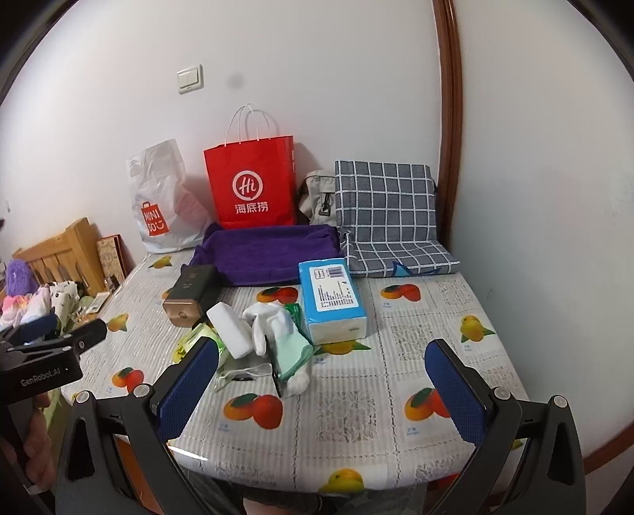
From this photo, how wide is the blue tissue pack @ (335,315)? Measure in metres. I'd estimate 0.088 metres.
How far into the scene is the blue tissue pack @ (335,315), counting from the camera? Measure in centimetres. It's 35.6 centimetres away.
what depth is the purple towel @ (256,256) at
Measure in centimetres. Close to 59.6 centimetres.
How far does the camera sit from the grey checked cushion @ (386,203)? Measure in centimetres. The depth is 59.0 centimetres.
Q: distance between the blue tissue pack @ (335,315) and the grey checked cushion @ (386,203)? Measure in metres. Just about 0.362 metres.
